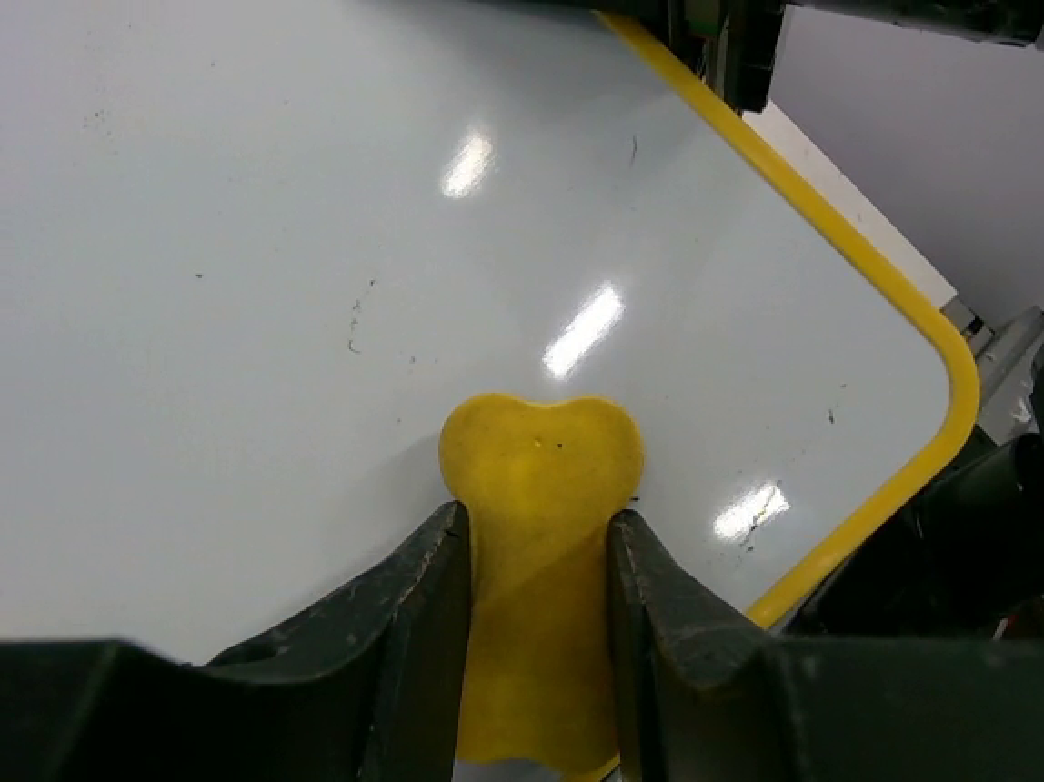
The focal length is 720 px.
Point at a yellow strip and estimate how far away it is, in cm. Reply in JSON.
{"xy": [713, 110], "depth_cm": 15.8}
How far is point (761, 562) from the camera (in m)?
0.149
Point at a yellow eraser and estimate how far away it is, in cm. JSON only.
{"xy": [542, 473], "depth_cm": 13.5}
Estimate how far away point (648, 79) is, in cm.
16.0
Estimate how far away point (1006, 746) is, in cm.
3.1
